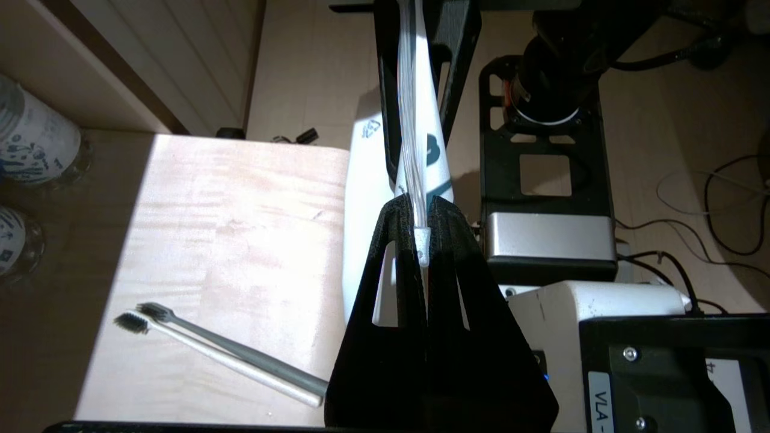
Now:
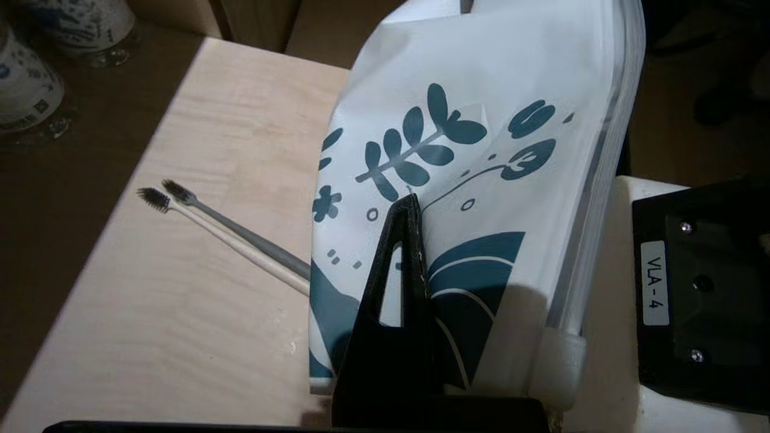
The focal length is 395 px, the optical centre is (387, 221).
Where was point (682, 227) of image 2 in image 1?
[627, 353]
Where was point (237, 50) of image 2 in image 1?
[188, 143]
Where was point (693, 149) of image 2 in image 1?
[691, 96]
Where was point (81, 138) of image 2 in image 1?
[53, 268]
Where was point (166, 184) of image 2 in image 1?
[140, 307]
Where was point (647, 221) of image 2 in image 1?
[593, 344]
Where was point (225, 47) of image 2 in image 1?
[176, 142]
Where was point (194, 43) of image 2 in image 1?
[145, 144]
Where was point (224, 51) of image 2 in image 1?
[175, 147]
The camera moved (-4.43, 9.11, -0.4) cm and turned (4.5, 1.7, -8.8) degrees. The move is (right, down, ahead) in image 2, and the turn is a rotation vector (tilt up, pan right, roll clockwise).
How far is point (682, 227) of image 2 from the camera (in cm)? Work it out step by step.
In image 1: (627, 353)
Lens distortion: small
Corrected for the turn = (627, 353) rotated by (-4.5, -1.7, 8.8) degrees = (593, 421)
Shift in y = 421 - 227 = 194 px
Pixels from centre = 421 - 221 = 200 px
Depth = (focal length * move down - pixels from centre * move ahead) / shift = (395 * 9.11 - 200 * (-0.4)) / 194 = (3598.45 - (-80)) / 194 = 3678.45 / 194 = 19.0 cm
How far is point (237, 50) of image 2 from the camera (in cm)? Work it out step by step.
In image 1: (188, 143)
Lens distortion: small
Corrected for the turn = (188, 143) rotated by (-4.5, -1.7, 8.8) degrees = (188, 144)
Shift in y = 144 - 50 = 94 px
Pixels from centre = 144 - 221 = -77 px
Depth = (focal length * move down - pixels from centre * move ahead) / shift = (395 * 9.11 - (-77) * (-0.4)) / 94 = (3598.45 - 30.8) / 94 = 3567.65 / 94 = 38.0 cm
